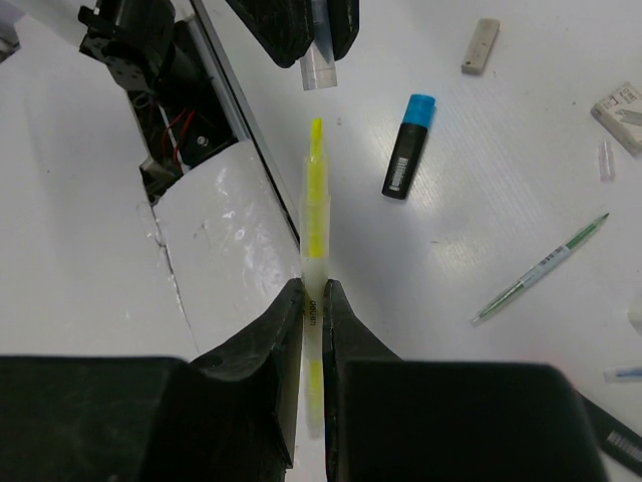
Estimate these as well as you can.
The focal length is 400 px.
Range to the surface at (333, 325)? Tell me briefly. The surface at (333, 325) sits 9.6 centimetres from the camera.
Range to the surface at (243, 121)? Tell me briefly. The surface at (243, 121) sits 44.9 centimetres from the camera.
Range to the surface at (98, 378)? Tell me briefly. The surface at (98, 378) sits 3.3 centimetres from the camera.
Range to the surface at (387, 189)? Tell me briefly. The surface at (387, 189) sits 38.0 centimetres from the camera.
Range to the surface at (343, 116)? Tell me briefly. The surface at (343, 116) sits 42.1 centimetres from the camera.
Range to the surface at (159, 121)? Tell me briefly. The surface at (159, 121) sits 48.9 centimetres from the camera.
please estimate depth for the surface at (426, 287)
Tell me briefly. Along the camera's viewing axis, the surface at (426, 287) is 36.2 centimetres out.
